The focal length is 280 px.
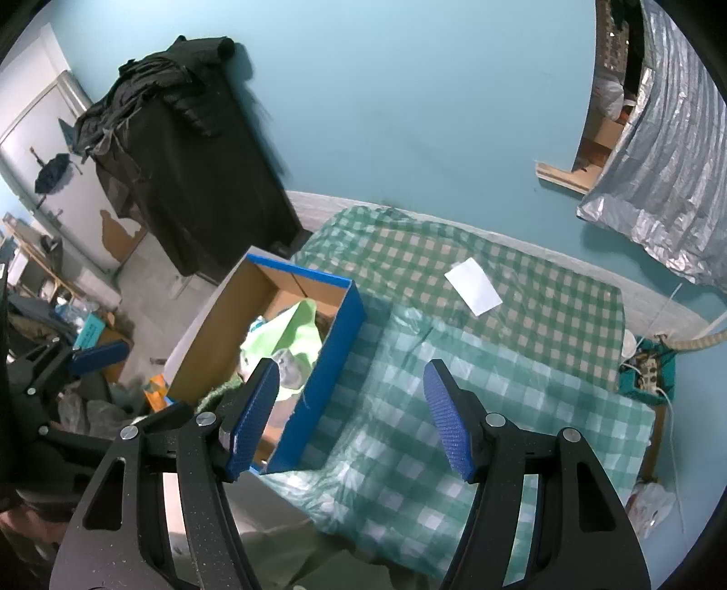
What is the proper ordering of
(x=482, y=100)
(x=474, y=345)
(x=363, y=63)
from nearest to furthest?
(x=474, y=345) → (x=482, y=100) → (x=363, y=63)

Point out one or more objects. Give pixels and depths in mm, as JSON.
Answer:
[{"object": "green checked cloth", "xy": [500, 363], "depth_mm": 401}, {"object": "black garment-draped stand", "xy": [181, 150], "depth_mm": 699}]

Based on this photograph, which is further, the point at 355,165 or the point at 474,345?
the point at 355,165

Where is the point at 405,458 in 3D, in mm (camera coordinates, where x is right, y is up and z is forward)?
(79, -246, 361)

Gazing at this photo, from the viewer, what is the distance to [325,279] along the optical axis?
43.8 cm

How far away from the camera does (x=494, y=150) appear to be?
614 millimetres

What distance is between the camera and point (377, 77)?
1.913 feet

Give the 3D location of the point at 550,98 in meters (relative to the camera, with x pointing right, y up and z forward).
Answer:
(0.452, 0.446, 0.397)

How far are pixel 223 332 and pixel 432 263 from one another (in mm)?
704

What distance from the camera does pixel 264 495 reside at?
722mm

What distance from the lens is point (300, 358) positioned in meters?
0.419

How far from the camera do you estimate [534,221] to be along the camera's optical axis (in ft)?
2.386

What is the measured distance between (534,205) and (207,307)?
933 millimetres

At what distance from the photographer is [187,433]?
69mm

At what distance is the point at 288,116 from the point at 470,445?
104.4 cm

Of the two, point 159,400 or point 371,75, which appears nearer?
point 371,75

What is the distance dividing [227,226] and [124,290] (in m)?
1.781

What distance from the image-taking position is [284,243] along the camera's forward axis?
135.5cm
